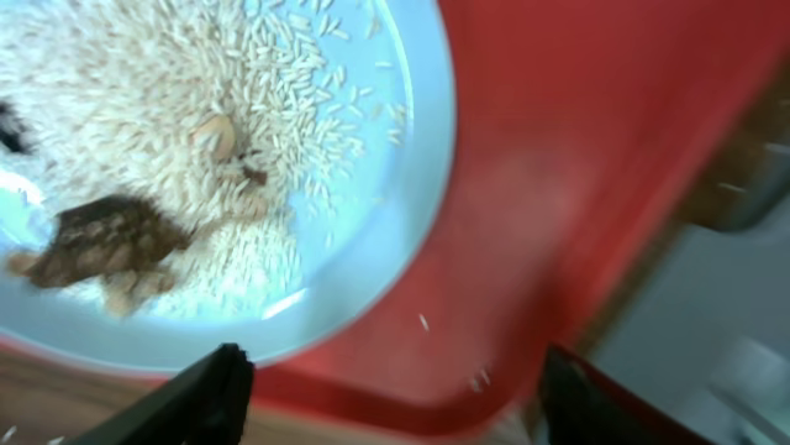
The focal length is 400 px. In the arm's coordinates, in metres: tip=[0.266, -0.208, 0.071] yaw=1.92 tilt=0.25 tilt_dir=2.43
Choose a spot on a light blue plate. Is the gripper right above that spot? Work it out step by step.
Light blue plate: pixel (393, 190)
Going straight down, the gripper lands at: (351, 242)
Gap right in the image: about 0.018 m
Gap up in the image: about 0.022 m
Image right, in the arm's axes = (cos(yaw), sin(yaw)) = (cos(1.92), sin(1.92)) = (-0.342, 0.940)
Image up, in the arm's axes = (-sin(yaw), cos(yaw)) = (-0.940, -0.342)
Move = gap right * image right + gap up * image up = 0.018 * (-0.342, 0.940) + 0.022 * (-0.940, -0.342) = (-0.027, 0.009) m
Target = tip + move = (0.266, -0.208) + (-0.027, 0.009) = (0.239, -0.199) m
Length of the move = sqrt((-0.027)^2 + 0.009^2) = 0.028 m
Lined up (within 0.02 m)? 0.028 >= 0.02, so no
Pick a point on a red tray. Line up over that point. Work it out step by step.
Red tray: pixel (607, 84)
Going straight down, the gripper lands at: (351, 242)
Gap right in the image: about 0.119 m
Gap up in the image: about 0.065 m
Image right, in the arm's axes = (cos(yaw), sin(yaw)) = (cos(1.92), sin(1.92)) = (-0.342, 0.940)
Image up, in the arm's axes = (-sin(yaw), cos(yaw)) = (-0.940, -0.342)
Move = gap right * image right + gap up * image up = 0.119 * (-0.342, 0.940) + 0.065 * (-0.940, -0.342) = (-0.102, 0.090) m
Target = tip + move = (0.266, -0.208) + (-0.102, 0.090) = (0.164, -0.118) m
Length of the move = sqrt((-0.102)^2 + 0.090^2) = 0.136 m
Lined up before the move (within 0.02 m)? 0.136 >= 0.02, so no
